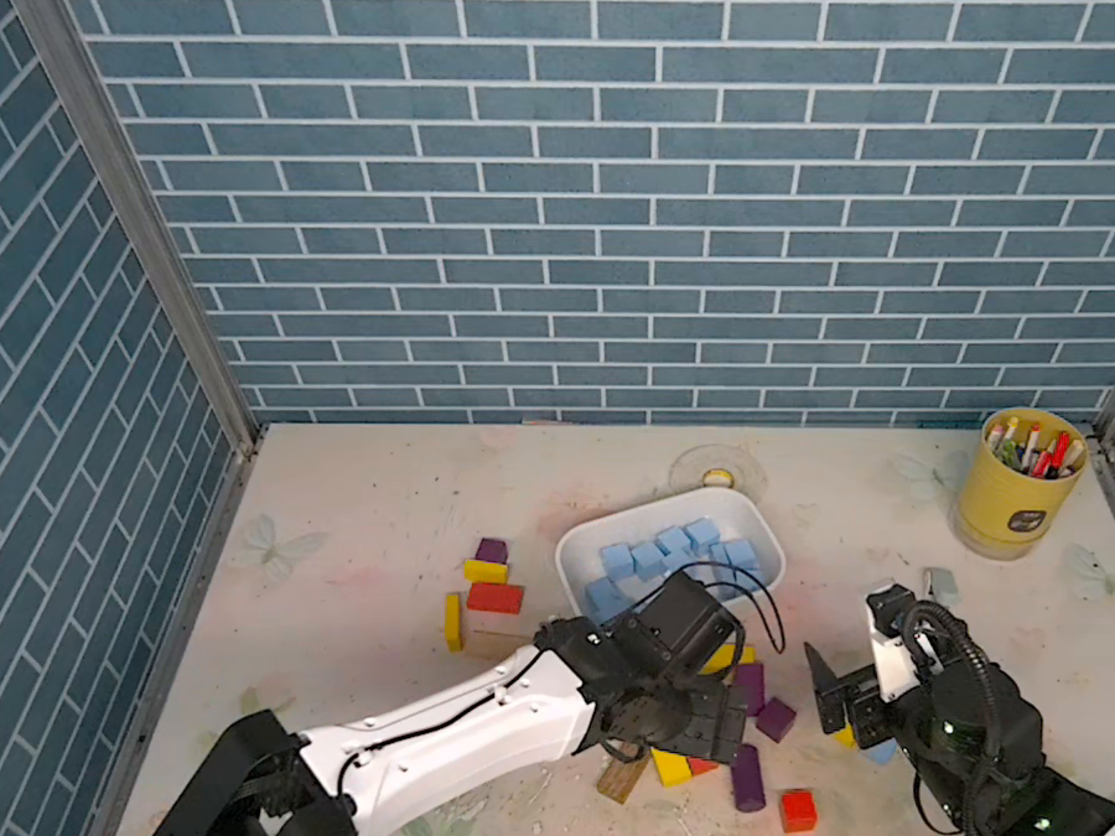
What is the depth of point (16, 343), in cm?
82.4
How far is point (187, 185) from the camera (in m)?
0.992
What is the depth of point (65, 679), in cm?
88.9
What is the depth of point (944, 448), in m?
1.224
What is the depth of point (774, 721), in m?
0.940
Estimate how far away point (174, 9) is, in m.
0.849
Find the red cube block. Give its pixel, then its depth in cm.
(798, 806), 88.1 cm
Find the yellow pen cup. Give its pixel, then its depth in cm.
(1028, 461), 106.8 cm
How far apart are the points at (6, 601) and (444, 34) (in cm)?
65.7
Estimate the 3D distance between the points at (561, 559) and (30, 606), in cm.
50.8
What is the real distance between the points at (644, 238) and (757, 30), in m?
0.249
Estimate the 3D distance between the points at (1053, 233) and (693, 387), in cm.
46.7
